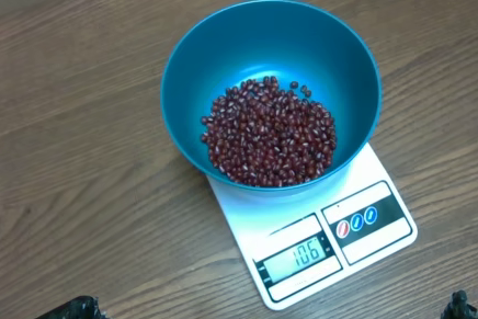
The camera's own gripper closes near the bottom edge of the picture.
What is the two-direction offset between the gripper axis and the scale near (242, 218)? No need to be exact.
3 centimetres to the left, 9 centimetres down
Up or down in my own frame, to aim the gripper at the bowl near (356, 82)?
up
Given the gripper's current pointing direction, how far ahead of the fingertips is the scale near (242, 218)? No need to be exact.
around 21 centimetres
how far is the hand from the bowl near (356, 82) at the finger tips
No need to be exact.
around 25 centimetres
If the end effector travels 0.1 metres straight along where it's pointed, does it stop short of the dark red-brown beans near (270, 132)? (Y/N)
Y
